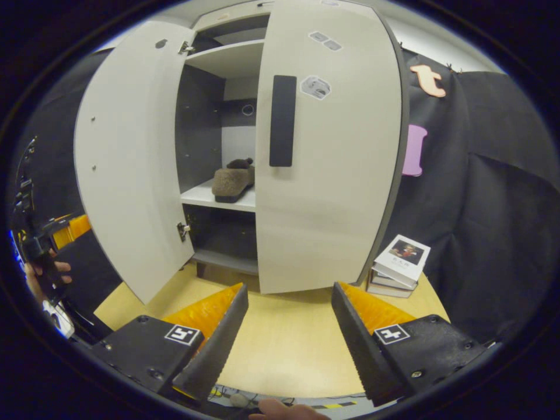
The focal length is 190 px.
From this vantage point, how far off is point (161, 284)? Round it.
36 cm
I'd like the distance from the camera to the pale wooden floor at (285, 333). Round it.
38 cm
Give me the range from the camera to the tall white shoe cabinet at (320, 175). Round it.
31 cm
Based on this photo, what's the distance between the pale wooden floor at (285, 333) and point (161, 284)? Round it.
35 cm
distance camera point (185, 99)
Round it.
37 cm
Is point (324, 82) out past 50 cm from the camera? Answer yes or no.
no
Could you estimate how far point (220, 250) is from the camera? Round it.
53 cm
